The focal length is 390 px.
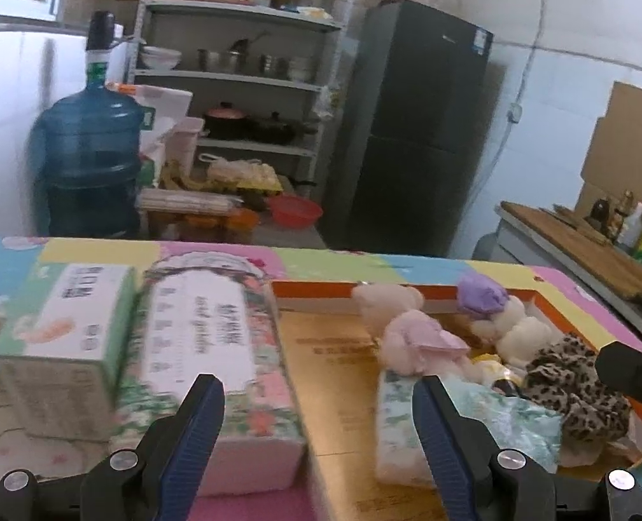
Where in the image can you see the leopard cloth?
[574,387]

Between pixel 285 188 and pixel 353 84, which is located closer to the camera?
pixel 285 188

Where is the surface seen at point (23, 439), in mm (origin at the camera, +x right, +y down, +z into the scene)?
(-170, 99, 158)

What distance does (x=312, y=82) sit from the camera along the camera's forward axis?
207.2 cm

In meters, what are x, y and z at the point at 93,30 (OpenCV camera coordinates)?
(-0.523, -0.540, 0.681)

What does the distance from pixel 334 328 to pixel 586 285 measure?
0.902 meters

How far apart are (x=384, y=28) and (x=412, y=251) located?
1253 millimetres

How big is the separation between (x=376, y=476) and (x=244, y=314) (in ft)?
0.384

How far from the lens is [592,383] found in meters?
0.217

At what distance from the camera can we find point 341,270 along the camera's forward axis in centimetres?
41.8

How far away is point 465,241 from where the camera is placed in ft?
7.263

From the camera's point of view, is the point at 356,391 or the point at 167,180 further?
the point at 167,180

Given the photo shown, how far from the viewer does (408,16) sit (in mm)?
1568

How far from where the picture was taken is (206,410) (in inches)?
3.86

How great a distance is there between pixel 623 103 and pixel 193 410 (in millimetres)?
1809

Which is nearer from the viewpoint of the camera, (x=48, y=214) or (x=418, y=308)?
(x=418, y=308)

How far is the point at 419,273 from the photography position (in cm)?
44.8

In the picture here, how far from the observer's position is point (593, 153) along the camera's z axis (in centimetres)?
134.1
